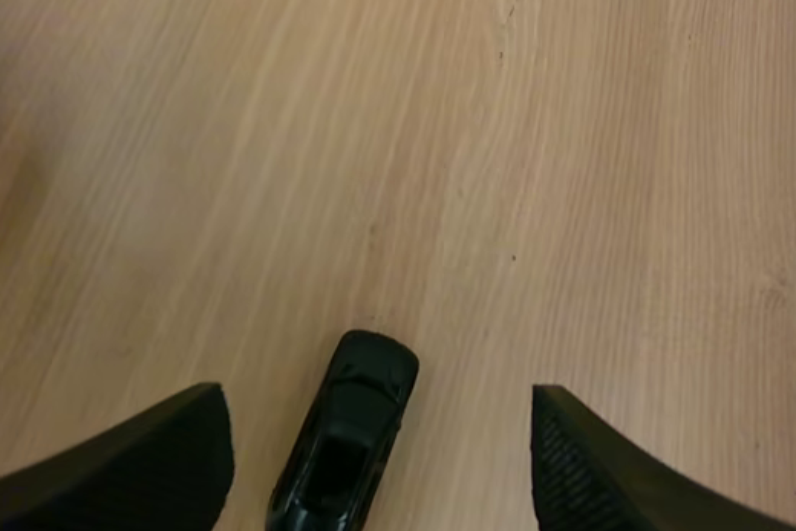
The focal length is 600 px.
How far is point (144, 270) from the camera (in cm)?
19.3
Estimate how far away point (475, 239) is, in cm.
22.0
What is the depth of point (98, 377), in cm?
18.1
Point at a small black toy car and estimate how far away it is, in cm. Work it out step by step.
Location: (323, 495)
Edges: (302, 429), (385, 465)
Size in the image = √((385 - 302)² + (465 - 429)²) = 90 px
Real size ≈ 2.7 cm
Distance from the camera = focal length × real size / size in the image = 600 × 2.7 / 90 = 18.0 cm
